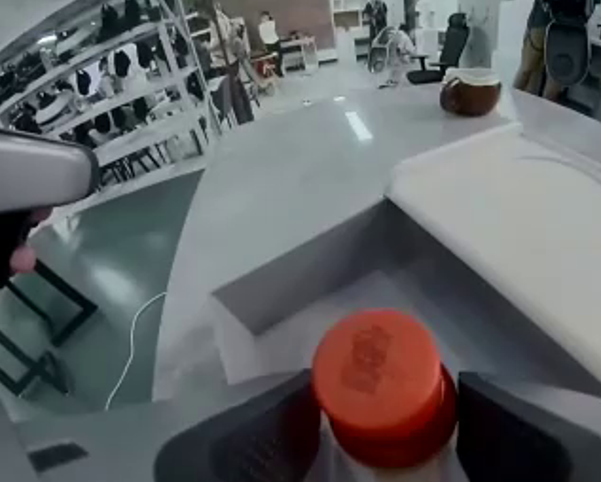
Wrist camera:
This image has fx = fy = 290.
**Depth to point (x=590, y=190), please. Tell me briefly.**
From the lens, point (x=590, y=190) is about 4.5 in away.

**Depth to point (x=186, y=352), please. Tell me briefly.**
From the lens, point (x=186, y=352) is about 8.0 in away.

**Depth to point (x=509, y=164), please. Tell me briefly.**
From the lens, point (x=509, y=164) is about 5.8 in away.

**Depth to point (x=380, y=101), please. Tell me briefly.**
From the lens, point (x=380, y=101) is about 19.3 in away.

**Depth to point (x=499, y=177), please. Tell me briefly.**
From the lens, point (x=499, y=177) is about 5.6 in away.

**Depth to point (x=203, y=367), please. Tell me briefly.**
From the lens, point (x=203, y=367) is about 7.5 in away.

